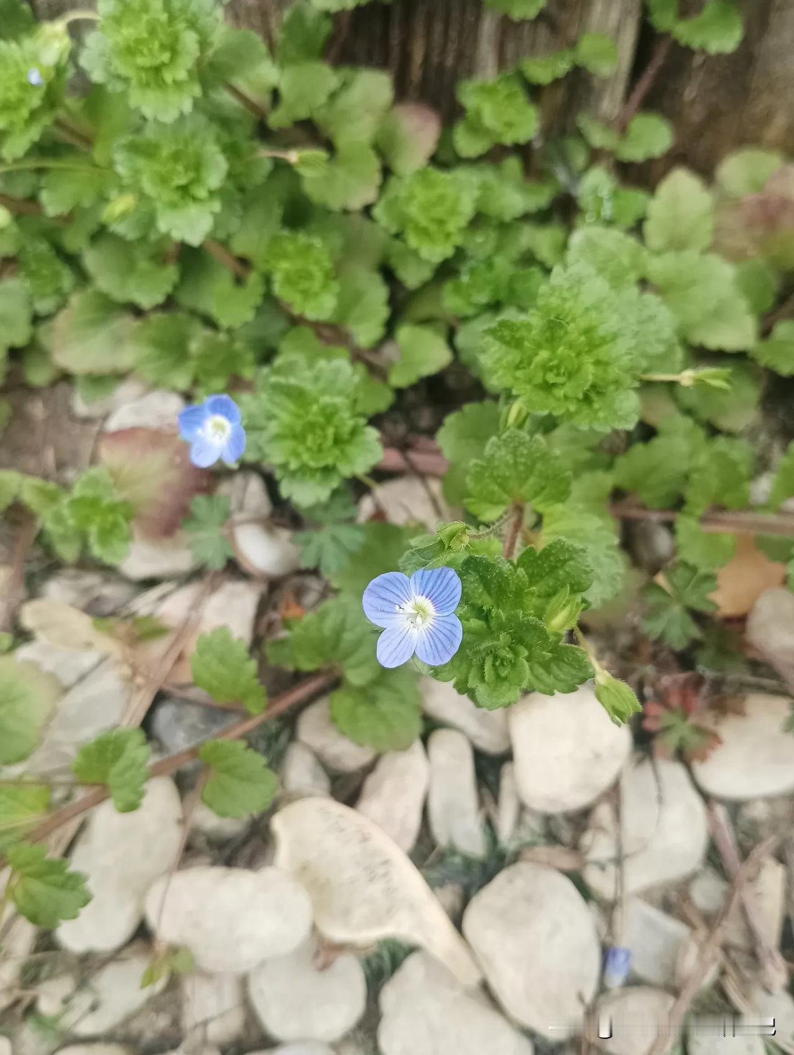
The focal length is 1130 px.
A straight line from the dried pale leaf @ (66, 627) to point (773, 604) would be 88mm long.
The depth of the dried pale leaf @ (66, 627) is 142mm.
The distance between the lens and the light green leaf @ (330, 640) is 133mm.
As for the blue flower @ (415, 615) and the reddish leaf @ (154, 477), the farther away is the reddish leaf.
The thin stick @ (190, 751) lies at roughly 131mm from the camera.
